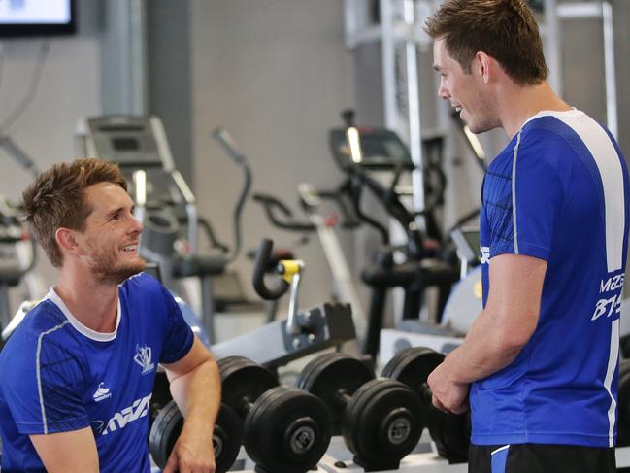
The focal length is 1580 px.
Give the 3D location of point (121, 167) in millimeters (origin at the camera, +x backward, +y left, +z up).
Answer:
(-9607, 1172, 418)

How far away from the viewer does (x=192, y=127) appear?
526 inches

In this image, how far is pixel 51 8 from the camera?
12.8 metres

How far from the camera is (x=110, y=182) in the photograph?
355 cm

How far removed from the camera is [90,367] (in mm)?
3310

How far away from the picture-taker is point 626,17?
6858 mm

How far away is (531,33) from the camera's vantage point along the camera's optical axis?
9.37 feet

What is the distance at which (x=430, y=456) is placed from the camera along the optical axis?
4.77 m

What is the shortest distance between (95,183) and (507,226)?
1122mm

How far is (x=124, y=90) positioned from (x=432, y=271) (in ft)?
13.4

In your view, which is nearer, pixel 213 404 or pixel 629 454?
pixel 213 404

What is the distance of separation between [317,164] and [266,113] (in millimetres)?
752

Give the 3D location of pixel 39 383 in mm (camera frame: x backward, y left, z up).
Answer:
(-3136, 546, -290)

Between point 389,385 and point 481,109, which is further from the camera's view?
point 389,385

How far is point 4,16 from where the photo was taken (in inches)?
498

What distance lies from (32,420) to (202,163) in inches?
459

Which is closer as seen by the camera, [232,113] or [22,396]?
[22,396]

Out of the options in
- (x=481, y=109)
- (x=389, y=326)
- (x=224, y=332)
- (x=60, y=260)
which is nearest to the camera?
(x=481, y=109)

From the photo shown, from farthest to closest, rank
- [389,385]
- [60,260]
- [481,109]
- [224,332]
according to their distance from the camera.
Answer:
[224,332], [389,385], [60,260], [481,109]

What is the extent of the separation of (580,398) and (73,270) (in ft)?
3.93

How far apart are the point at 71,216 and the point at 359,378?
1782 millimetres

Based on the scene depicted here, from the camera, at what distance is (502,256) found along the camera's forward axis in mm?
2746

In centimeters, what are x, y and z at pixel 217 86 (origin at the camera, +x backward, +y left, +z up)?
(-1494, 92, 141)
